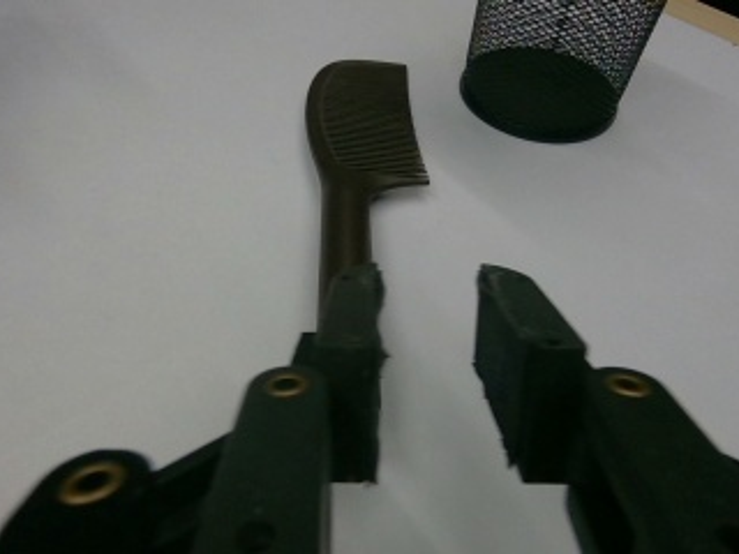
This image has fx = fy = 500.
The surface at [176, 181] lies at a distance from the surface at [361, 511] of about 0.156 m.
The z-distance from the camera to the surface at [176, 181] is 0.219 m.
The 3D distance between the surface at [35, 132] and the surface at [453, 345] comes to 0.216 m.
The depth of the surface at [638, 435] is 0.060 m.
Going straight from the surface at [17, 54] to the surface at [31, 248] covers 0.155 m.
Behind the surface at [31, 248], at a greater camera distance, sits the surface at [35, 132], by 0.044 m.
Measured from the camera, the surface at [453, 345] is 0.170 m away.
The photo places the surface at [361, 511] at a depth of 0.137 m.
